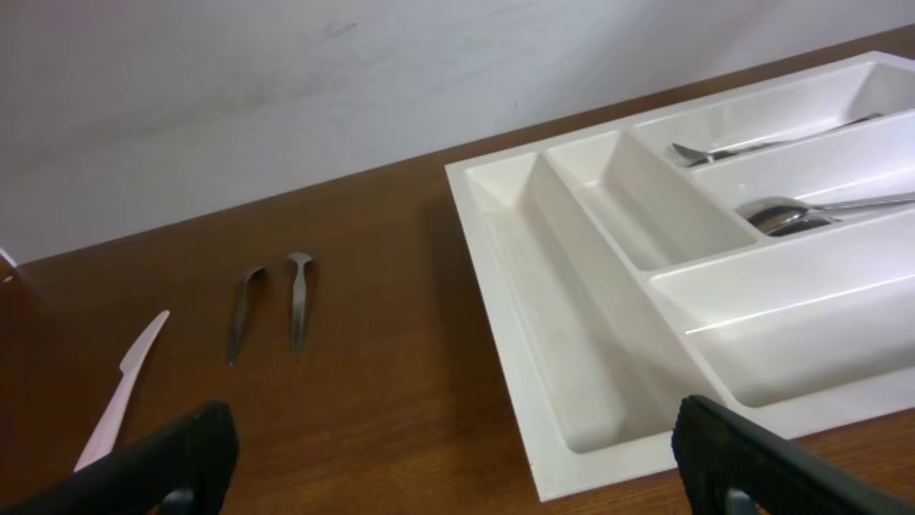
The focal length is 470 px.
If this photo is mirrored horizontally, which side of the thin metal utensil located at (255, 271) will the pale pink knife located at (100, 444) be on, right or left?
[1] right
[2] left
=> 1
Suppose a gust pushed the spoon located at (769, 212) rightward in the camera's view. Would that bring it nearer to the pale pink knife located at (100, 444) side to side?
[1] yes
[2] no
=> 2
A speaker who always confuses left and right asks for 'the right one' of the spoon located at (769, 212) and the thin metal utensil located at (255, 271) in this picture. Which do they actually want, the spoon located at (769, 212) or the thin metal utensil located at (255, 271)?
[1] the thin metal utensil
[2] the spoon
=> 1
